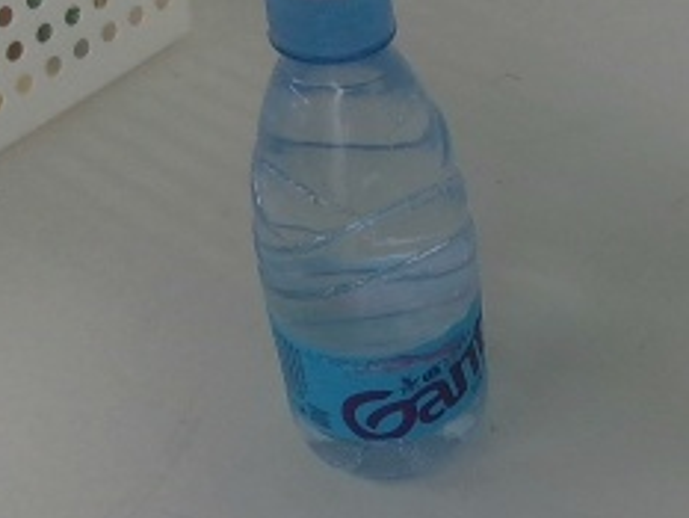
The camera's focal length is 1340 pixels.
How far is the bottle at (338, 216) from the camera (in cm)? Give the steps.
True size ≈ 6.0 cm
Edge pixels: (251, 230), (465, 198)
Size in the image = √((465 - 251)² + (230 - 198)²) = 216 px
Distance = focal length × true size / size in the image = 1340 × 6.0 / 216 = 37.2 cm
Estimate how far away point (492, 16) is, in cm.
62.0
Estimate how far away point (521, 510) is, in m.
0.417
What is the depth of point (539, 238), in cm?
50.8
